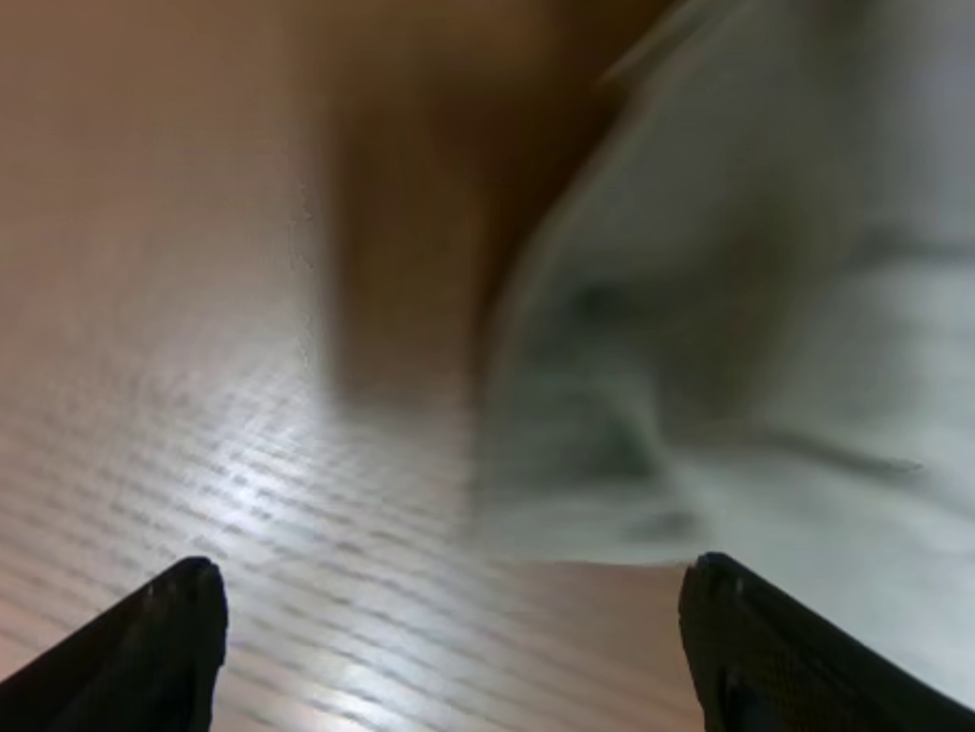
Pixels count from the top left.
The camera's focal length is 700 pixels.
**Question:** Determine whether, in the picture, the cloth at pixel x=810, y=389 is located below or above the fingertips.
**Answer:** above

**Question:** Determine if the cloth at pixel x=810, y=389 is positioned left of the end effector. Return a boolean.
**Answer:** false

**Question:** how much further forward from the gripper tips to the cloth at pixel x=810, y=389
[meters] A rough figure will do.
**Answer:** 0.07 m

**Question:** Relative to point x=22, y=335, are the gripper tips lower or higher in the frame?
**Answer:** lower

